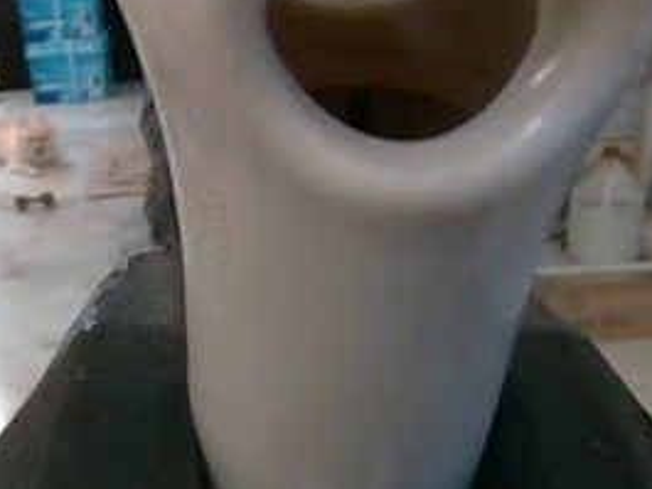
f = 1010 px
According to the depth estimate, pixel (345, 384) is 0.059 m from the camera.
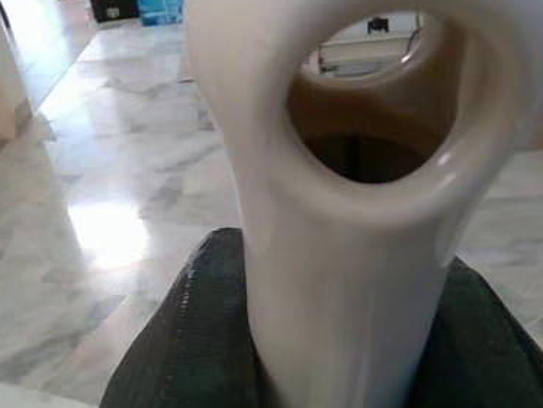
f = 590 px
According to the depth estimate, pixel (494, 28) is 0.068 m from the camera.
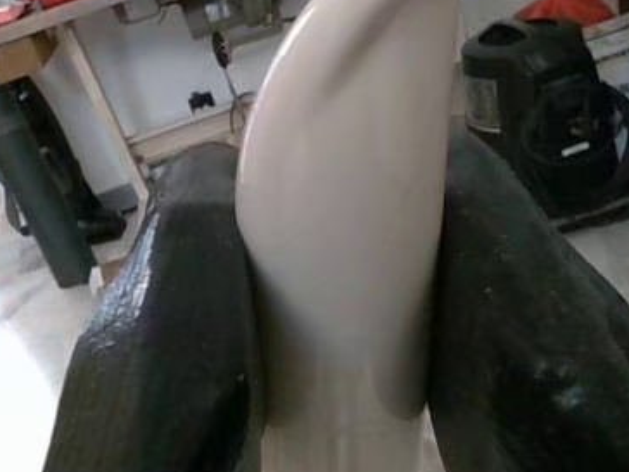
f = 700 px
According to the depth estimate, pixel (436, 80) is 0.061 m from the camera.
